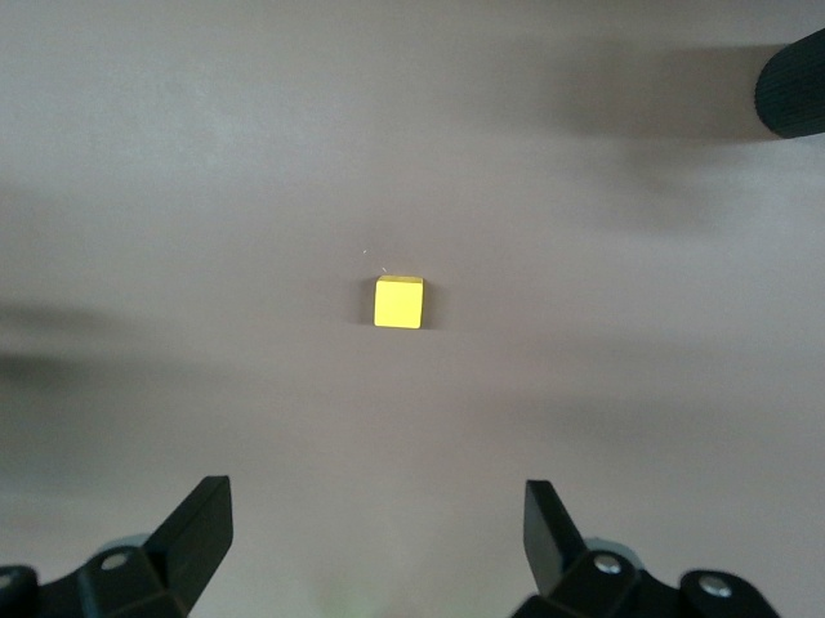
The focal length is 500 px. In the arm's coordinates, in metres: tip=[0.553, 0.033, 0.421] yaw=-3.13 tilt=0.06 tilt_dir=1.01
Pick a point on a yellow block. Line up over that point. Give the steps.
Yellow block: at (400, 295)
Going straight down, the gripper lands at: (414, 307)
Gap right in the image ≈ -0.014 m
Gap up in the image ≈ 0.014 m
Image right, in the arm's axes = (cos(yaw), sin(yaw)) = (cos(-3.13), sin(-3.13)) = (-1.000, -0.012)
Image up, in the arm's axes = (-sin(yaw), cos(yaw)) = (0.012, -1.000)
Move = gap right × image right + gap up × image up = -0.014 × (-1.000, -0.012) + 0.014 × (0.012, -1.000) = (0.014, -0.014) m
New position = tip + move = (0.553, 0.033) + (0.014, -0.014) = (0.567, 0.019) m
Length of the move = √(0.014² + (-0.014)²) = 0.01980 m
Already lined up (within 0.02 m)? 0.01980 < 0.02, so yes
